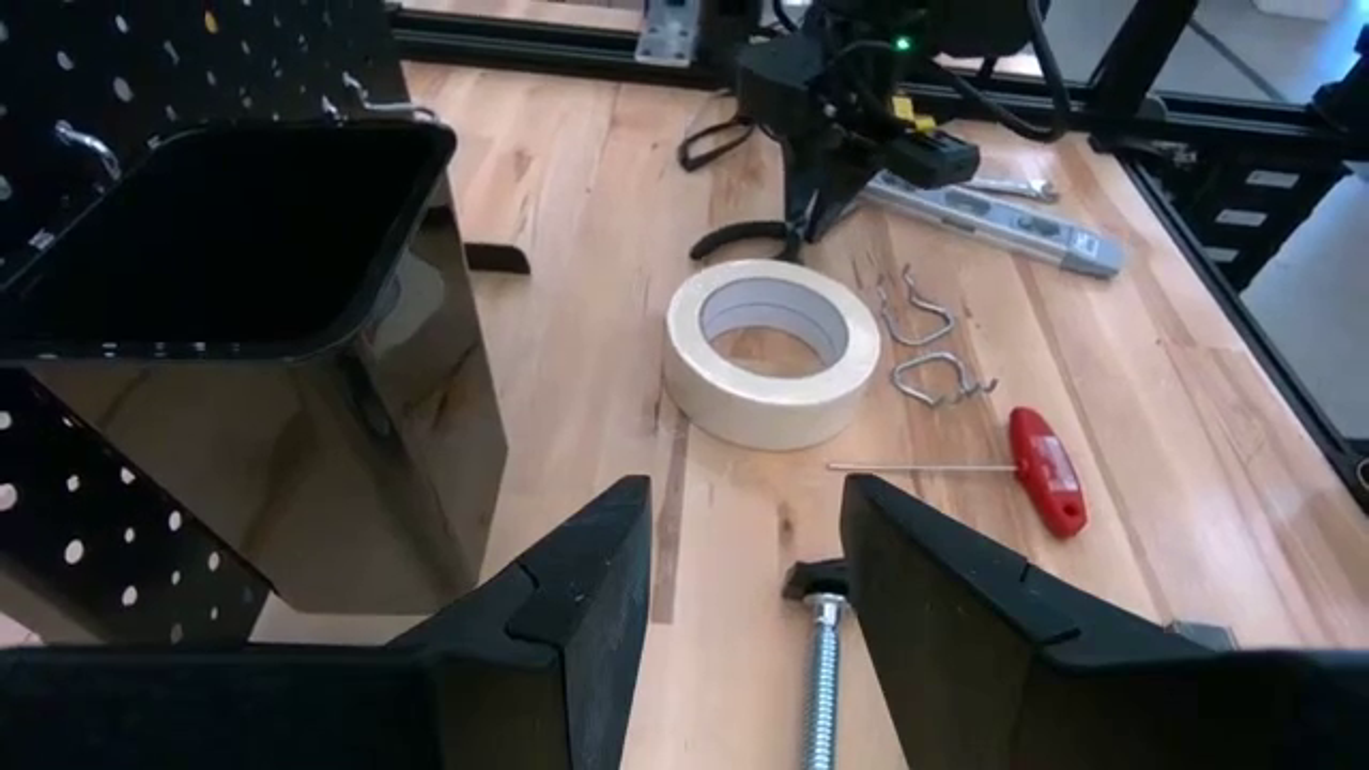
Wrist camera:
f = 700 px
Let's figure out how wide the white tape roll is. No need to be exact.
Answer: My estimate is 11 cm.
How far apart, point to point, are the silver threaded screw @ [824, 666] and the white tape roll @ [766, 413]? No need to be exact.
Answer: Somewhere around 12 cm.
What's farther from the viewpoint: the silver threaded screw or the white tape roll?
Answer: The white tape roll is more distant.
